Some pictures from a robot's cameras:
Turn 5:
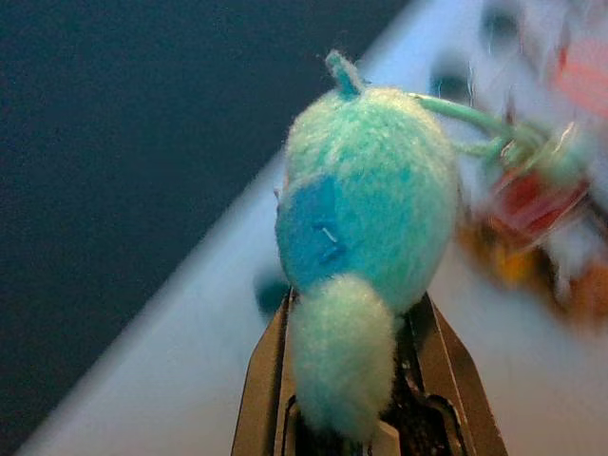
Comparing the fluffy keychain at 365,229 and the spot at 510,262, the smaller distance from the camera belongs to the fluffy keychain at 365,229.
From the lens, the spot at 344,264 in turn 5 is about 0.07 metres away.
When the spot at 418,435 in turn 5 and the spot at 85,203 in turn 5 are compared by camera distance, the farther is the spot at 85,203 in turn 5.
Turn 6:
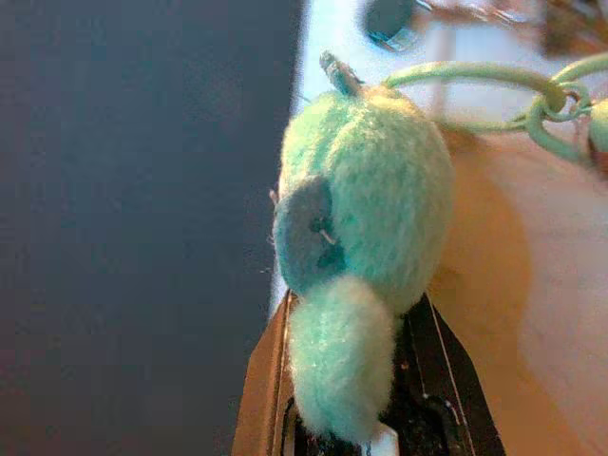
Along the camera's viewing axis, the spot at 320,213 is 0.07 metres out.
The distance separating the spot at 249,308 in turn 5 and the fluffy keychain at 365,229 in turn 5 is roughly 0.06 metres.
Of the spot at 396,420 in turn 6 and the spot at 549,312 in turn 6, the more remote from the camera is the spot at 549,312 in turn 6.
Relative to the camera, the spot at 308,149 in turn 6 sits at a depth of 0.07 metres.
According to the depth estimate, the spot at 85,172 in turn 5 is 0.12 metres from the camera.
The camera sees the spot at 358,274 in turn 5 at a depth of 0.07 metres.
